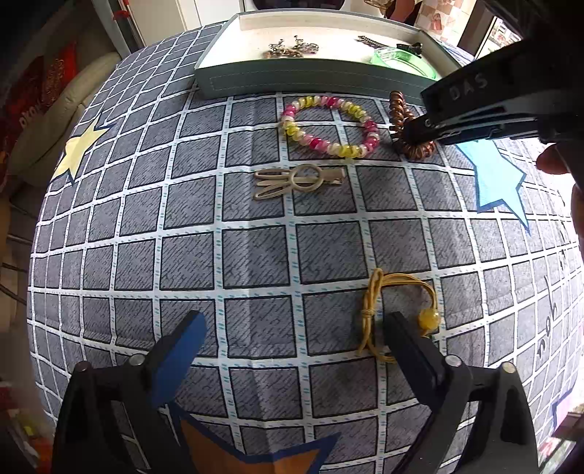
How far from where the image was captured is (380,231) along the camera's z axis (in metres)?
0.126

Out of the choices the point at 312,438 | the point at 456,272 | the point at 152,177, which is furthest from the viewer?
the point at 152,177

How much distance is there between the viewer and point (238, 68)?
131mm

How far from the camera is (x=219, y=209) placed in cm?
13.0

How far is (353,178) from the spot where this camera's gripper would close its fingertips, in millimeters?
89

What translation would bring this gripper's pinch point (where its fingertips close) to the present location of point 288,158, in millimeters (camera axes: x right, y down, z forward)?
(-4, -94, 9)

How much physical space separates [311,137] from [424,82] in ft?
0.407

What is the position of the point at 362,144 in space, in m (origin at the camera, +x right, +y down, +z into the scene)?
(0.046, -0.070, 0.133)

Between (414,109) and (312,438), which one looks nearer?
(312,438)

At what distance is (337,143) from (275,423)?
0.173 m

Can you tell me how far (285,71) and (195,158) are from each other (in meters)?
0.099

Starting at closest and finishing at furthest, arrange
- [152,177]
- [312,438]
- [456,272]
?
1. [312,438]
2. [456,272]
3. [152,177]

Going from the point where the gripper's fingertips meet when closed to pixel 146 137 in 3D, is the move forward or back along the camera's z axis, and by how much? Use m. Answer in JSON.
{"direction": "forward", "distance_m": 0.022}

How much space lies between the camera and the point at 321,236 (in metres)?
0.125

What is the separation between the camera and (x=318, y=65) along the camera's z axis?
0.430 feet

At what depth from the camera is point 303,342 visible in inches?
4.34

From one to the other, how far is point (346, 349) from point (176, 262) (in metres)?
0.109

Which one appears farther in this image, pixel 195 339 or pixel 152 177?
pixel 152 177

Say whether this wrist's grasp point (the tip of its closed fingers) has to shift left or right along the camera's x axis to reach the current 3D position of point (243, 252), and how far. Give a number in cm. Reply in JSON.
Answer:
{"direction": "left", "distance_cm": 2.8}

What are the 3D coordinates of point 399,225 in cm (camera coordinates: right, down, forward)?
(6.4, -1.4, 12.7)

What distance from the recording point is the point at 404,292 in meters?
0.116

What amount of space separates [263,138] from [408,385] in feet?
0.612

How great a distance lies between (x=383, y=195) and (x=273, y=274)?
0.273ft

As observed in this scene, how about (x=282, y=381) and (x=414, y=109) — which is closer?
(x=282, y=381)

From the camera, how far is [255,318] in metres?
0.114

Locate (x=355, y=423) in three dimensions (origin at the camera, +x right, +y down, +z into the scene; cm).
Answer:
(3.5, 9.9, 9.7)

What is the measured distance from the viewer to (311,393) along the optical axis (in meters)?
0.103
